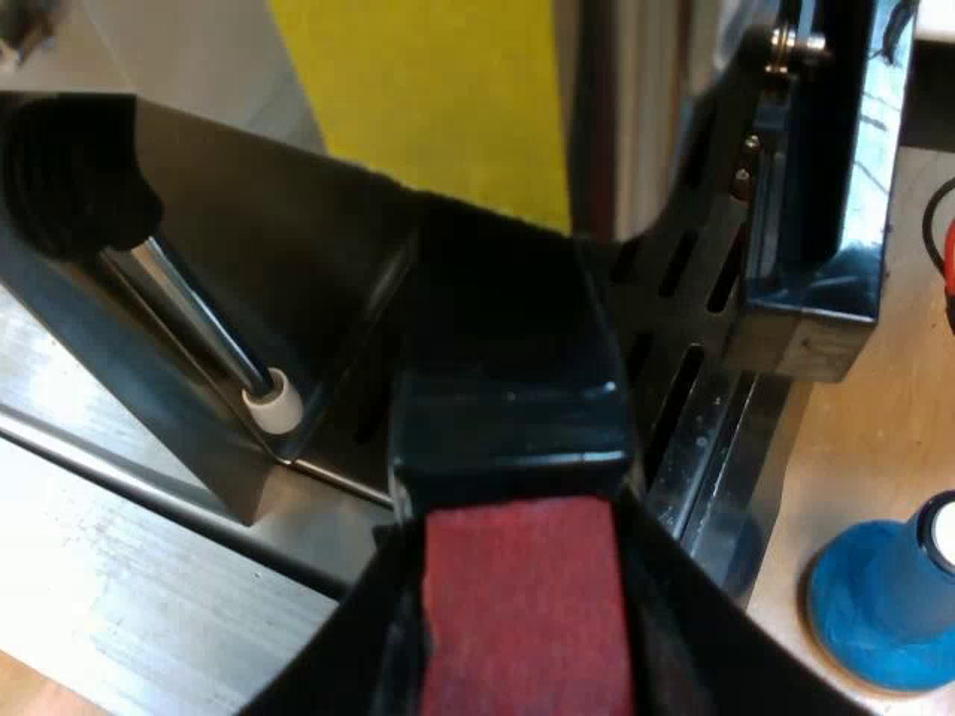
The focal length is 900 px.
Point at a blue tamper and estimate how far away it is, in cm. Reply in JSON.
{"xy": [881, 604], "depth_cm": 25.2}
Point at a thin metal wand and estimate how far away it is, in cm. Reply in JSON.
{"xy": [202, 328], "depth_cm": 19.7}
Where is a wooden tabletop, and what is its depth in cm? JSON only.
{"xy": [881, 418], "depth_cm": 30.8}
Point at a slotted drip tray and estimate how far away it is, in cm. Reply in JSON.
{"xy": [679, 306], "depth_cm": 27.1}
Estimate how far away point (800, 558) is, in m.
0.287
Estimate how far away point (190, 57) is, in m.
0.089
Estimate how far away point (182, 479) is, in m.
0.259
